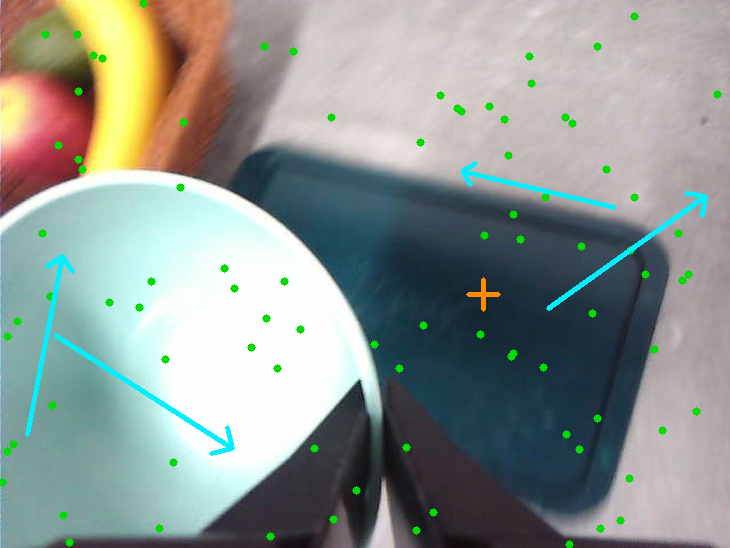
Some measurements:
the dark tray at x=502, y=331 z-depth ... 284 mm
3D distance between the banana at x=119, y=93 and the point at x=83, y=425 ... 239 mm
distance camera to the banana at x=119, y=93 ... 322 mm
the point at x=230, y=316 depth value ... 161 mm
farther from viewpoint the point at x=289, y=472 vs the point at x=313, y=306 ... the point at x=313, y=306
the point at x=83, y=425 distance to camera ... 158 mm
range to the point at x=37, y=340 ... 149 mm
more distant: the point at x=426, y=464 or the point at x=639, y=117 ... the point at x=639, y=117
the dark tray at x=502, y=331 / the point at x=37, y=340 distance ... 216 mm
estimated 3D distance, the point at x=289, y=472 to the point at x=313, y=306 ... 69 mm
